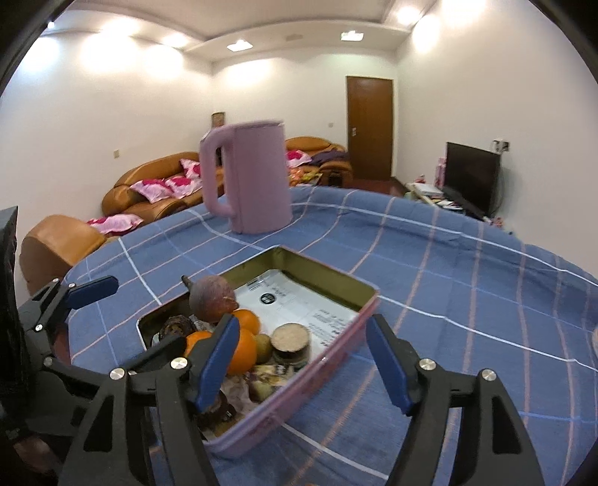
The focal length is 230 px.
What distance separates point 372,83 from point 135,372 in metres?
4.683

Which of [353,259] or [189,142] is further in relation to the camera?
[189,142]

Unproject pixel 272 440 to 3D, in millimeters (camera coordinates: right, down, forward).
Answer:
(-22, 138, 131)

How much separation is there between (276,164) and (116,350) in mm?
390

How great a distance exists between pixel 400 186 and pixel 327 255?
13.096 feet

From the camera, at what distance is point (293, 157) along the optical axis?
3.326 metres

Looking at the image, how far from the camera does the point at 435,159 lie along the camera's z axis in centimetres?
221.3

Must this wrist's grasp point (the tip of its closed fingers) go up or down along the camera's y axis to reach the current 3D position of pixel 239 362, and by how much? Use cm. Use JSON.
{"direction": "down", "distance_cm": 4.3}

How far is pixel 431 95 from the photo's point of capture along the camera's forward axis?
1.932 m

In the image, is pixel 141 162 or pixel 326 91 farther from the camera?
pixel 326 91

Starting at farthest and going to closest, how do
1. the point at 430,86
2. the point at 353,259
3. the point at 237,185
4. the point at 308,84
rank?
the point at 308,84
the point at 430,86
the point at 237,185
the point at 353,259

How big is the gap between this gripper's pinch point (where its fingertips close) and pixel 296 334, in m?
0.065

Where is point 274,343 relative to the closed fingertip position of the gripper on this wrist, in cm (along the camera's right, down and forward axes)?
(-2.3, 3.5, 5.1)

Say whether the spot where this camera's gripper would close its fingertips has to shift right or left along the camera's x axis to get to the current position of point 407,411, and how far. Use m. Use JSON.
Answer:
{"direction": "right", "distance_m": 0.036}

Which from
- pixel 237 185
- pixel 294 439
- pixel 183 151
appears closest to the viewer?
pixel 294 439

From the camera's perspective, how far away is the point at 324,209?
46.5 cm

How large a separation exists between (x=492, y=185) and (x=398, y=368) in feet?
5.338

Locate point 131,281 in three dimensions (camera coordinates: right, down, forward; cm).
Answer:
(-28.0, 4.0, 30.3)

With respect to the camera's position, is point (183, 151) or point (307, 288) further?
point (183, 151)

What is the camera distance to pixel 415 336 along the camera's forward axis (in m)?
0.209

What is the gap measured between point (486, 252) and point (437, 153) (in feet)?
8.347

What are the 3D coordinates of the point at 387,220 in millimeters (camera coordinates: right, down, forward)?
(154, -66, 386)

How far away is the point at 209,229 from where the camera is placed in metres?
0.454

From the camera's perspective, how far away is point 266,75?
10.796ft

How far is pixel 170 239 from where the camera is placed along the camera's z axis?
0.410 metres

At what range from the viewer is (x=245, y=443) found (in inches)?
4.54

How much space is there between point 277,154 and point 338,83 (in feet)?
13.735
